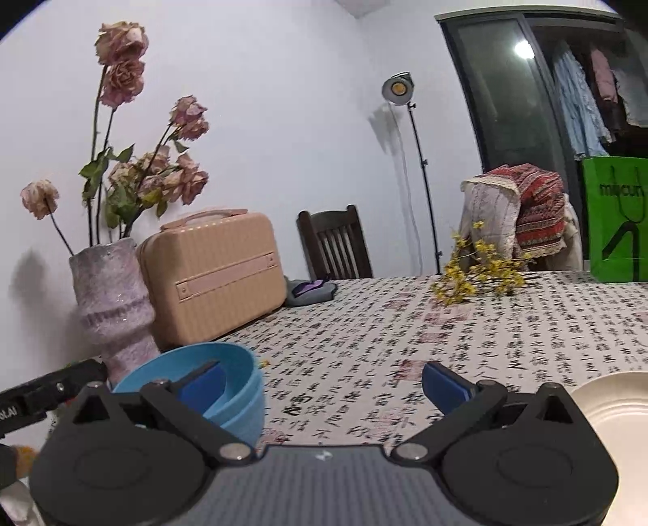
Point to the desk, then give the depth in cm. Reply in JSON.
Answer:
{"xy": [405, 323], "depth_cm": 51.5}

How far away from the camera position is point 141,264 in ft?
1.703

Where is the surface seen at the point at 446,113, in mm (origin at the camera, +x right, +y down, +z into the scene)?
(827, -1214, 1664)

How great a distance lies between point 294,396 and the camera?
0.357 meters

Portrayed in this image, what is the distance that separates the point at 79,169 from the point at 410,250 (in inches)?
77.69

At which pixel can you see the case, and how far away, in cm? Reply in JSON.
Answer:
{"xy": [214, 275], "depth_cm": 58.1}

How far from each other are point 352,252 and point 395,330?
0.884m

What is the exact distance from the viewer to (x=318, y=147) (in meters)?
1.224

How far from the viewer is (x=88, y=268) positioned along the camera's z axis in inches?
14.10

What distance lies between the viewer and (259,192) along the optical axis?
939 mm

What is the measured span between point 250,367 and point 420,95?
7.086 ft

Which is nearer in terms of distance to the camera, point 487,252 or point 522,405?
point 522,405

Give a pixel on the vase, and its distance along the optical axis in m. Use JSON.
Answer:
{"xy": [113, 299], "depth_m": 0.383}

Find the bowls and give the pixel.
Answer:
(227, 388)

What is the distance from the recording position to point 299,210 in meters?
1.105

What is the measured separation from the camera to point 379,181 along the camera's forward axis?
68.64 inches

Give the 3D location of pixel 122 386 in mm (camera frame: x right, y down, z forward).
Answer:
(-201, 93, 238)

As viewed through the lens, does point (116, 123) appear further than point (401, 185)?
No

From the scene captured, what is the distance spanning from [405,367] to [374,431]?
12.5 centimetres

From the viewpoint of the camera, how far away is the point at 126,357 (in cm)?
40.9
